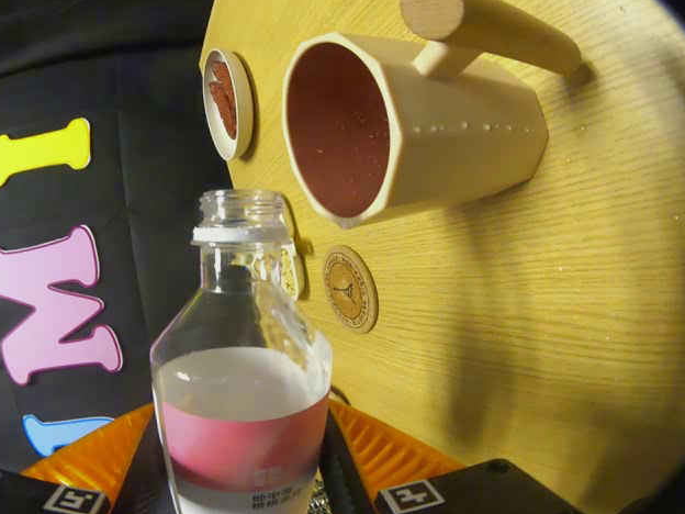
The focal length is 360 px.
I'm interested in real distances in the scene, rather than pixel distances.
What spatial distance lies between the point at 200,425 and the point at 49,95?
40.68 inches

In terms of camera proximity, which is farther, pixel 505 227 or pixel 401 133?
pixel 505 227

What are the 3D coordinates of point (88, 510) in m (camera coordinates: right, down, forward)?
(-0.054, 0.072, 0.048)

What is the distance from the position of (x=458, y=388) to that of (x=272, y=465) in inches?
7.49

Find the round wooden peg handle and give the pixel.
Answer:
(501, 28)

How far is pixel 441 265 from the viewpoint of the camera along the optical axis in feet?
0.817

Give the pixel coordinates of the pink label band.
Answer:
(242, 418)

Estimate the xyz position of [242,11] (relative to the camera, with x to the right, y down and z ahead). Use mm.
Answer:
(-118, -428, 408)

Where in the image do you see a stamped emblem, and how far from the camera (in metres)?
[351,288], 0.358 metres

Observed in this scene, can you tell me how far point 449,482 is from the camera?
3.08 inches

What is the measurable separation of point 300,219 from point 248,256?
0.325 metres

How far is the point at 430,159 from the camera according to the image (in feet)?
0.303

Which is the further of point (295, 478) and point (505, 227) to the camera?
point (505, 227)

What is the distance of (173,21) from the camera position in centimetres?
69.8

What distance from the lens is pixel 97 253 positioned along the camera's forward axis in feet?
1.975

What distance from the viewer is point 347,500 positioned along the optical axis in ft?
0.265

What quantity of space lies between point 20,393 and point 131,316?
0.340 m

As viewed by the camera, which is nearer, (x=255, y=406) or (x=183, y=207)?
(x=255, y=406)

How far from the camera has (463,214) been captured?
0.220 metres

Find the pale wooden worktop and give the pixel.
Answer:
(633,309)

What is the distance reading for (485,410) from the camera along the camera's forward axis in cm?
22.3
